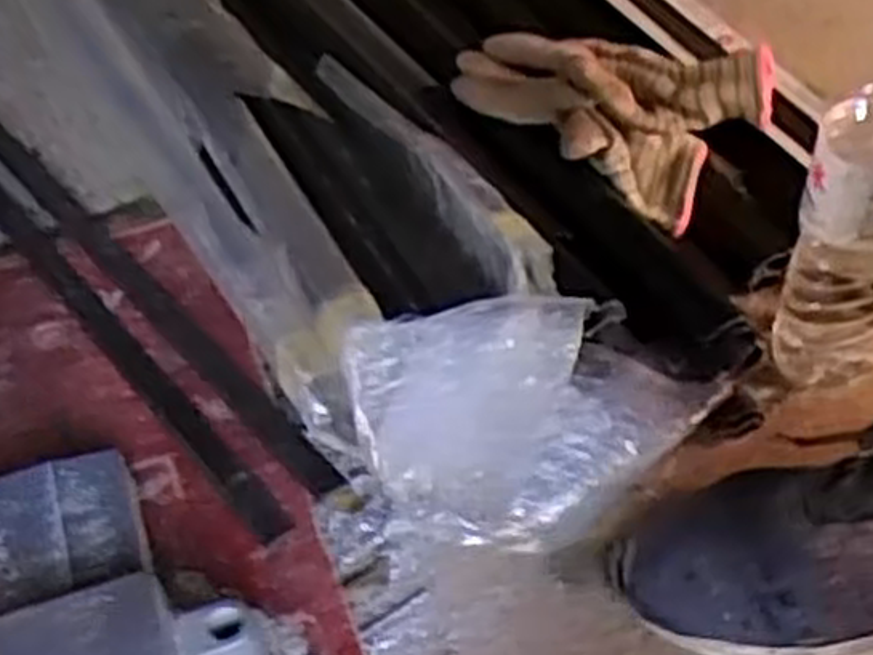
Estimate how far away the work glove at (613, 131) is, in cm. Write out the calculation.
Endpoints: (453, 95), (772, 113)
True size ≈ 21.2 cm
Size in pixels = √((772 - 453)² + (113 - 95)²) = 320 px
Focal length ≈ 1220 px
Distance = focal length × true size / size in pixels = 1220 × 21.2 / 320 = 80.8 cm
